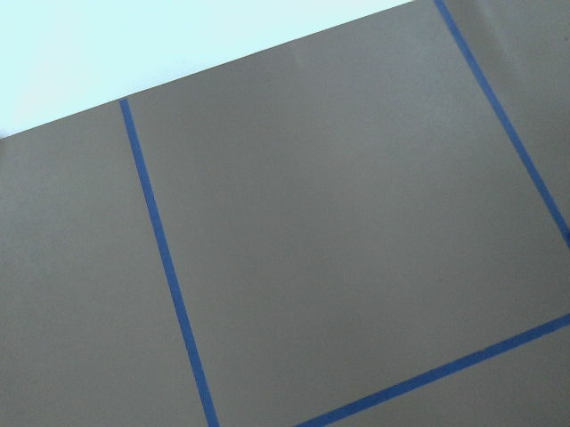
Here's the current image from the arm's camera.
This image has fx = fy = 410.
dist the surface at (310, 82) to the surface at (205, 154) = 15.5 cm
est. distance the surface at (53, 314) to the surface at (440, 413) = 39.7 cm
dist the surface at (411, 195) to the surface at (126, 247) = 31.6 cm
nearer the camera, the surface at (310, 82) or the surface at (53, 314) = the surface at (53, 314)
